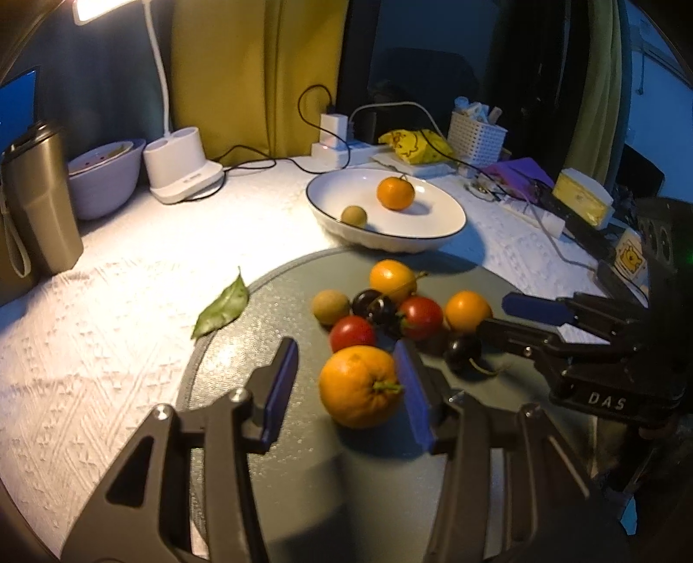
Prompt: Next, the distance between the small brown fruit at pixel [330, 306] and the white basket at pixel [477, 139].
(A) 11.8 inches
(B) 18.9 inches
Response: (B)

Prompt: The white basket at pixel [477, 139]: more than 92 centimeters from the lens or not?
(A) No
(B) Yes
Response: (A)

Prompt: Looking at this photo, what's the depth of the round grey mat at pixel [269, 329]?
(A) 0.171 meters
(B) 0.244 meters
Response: (A)

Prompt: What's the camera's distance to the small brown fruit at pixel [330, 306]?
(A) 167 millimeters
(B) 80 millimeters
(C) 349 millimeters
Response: (A)

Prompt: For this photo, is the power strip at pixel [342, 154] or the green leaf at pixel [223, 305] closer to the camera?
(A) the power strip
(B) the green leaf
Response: (B)

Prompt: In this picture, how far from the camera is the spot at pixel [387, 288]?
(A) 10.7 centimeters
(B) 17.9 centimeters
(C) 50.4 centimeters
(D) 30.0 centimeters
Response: (B)

